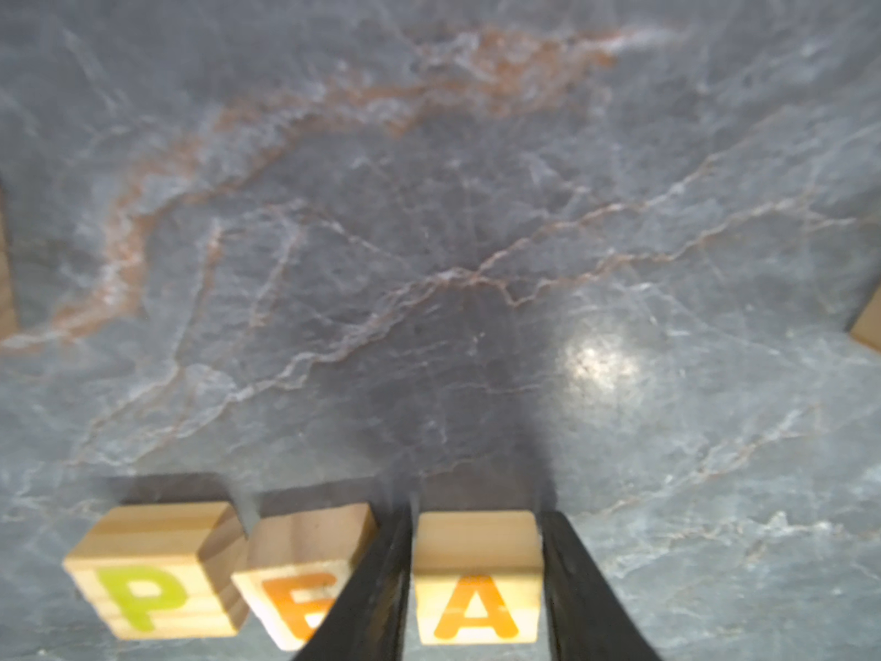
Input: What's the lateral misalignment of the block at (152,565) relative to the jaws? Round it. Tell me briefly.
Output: Should be 7 centimetres left.
